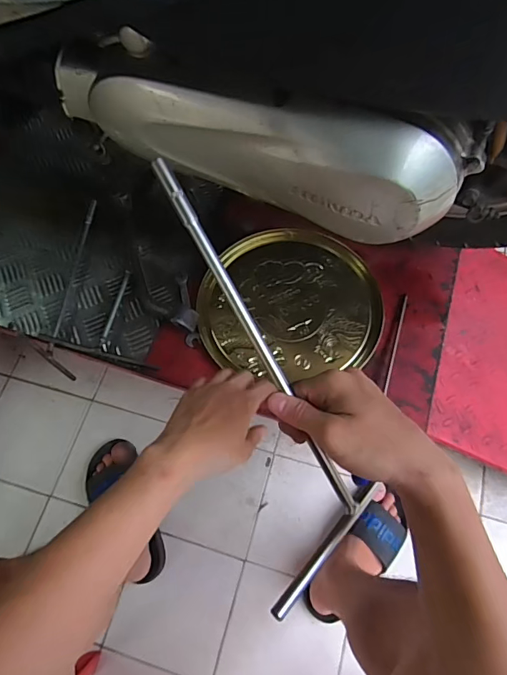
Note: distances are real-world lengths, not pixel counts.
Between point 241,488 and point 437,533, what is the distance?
61.8 centimetres

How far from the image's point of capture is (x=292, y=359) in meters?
0.615

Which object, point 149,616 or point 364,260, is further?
point 149,616

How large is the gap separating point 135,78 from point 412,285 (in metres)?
0.463

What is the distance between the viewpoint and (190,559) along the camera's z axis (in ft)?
2.661

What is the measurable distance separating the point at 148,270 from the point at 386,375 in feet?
1.257

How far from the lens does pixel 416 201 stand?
372mm

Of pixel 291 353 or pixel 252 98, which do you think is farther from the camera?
pixel 291 353

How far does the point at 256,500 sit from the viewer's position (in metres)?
0.848

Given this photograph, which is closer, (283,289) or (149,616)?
(283,289)

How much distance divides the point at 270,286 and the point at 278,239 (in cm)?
8.4

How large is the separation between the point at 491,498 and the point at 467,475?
5.5 centimetres

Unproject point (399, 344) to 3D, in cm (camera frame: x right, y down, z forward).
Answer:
(20.5, 1.0, 62.1)

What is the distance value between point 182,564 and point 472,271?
2.538ft

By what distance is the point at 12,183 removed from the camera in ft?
2.567

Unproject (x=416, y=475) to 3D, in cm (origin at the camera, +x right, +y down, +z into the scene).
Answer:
(10.4, 8.8, 28.4)

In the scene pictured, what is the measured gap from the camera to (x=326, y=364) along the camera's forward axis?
1.996 feet

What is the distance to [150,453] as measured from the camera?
371 mm

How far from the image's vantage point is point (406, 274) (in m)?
0.670

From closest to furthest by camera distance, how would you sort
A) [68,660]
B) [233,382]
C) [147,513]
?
[68,660], [147,513], [233,382]

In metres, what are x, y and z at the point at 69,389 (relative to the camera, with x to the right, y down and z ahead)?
(-0.395, 0.112, 0.953)

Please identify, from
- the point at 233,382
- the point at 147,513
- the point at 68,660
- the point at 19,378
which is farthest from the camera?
the point at 19,378

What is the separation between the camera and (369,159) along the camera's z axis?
36.3 cm
